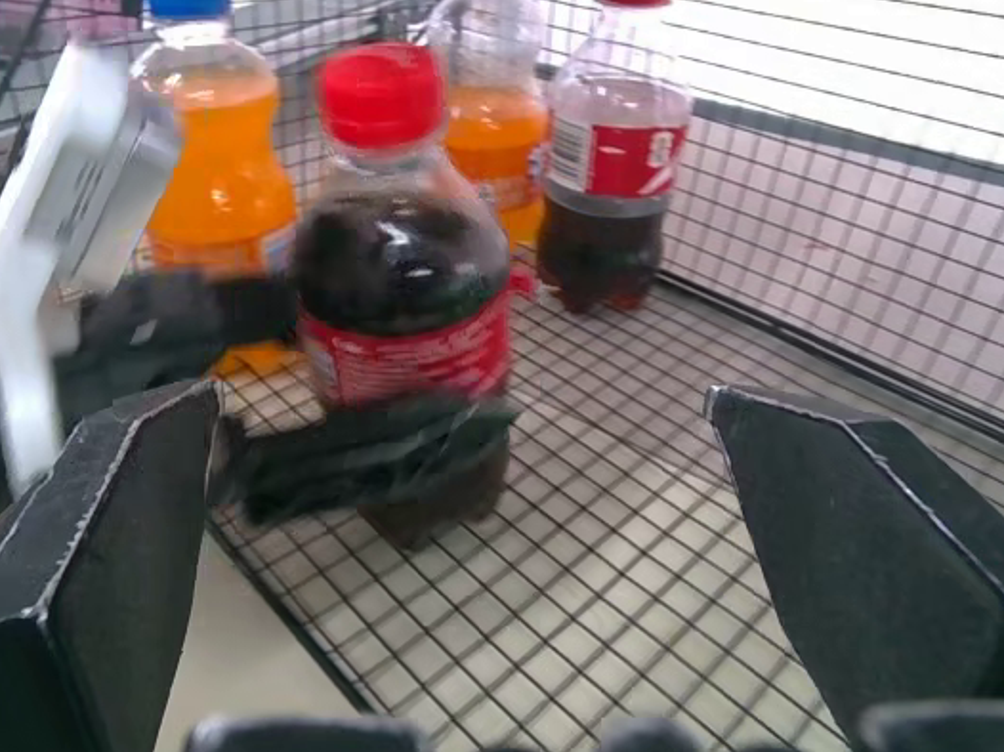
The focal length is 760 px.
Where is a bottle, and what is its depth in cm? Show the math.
Position in the image: (619, 96)
Edge pixels: (551, 128), (685, 137)
Span in pixels = sqrt((685 - 551)^2 + (137 - 128)^2) = 134 px
Real span ≈ 5.7 cm
Depth = focal length * real span / span in pixels = 760 * 5.7 / 134 = 32.3 cm
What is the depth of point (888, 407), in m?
0.321
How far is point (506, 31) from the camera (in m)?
0.362
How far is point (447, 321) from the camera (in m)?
0.196
